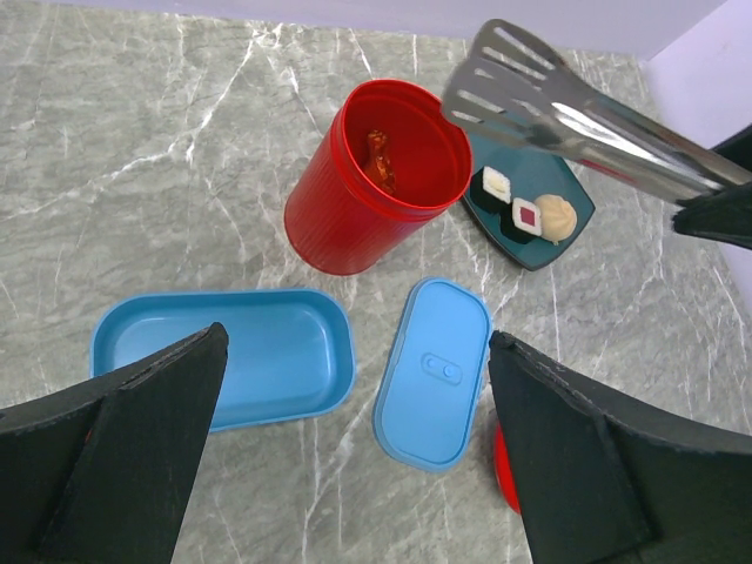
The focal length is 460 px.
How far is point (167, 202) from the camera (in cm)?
39.5
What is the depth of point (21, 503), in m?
0.065
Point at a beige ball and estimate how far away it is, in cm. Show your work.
Location: (557, 212)
Edge pixels: (552, 195), (562, 240)
Size in the image = √((562 - 552)² + (240 - 195)²) = 46 px
True size ≈ 5.4 cm
Depth = focal length × true size / size in the image = 460 × 5.4 / 46 = 54.0 cm
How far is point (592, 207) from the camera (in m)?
0.597
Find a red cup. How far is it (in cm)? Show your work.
Location: (343, 223)
Edge pixels: (330, 127), (411, 232)
Size in the image = √((411 - 330)² + (232 - 127)²) = 133 px
True size ≈ 9.5 cm
Depth = focal length × true size / size in the image = 460 × 9.5 / 133 = 32.9 cm
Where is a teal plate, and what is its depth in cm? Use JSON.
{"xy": [536, 173], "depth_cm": 58.3}
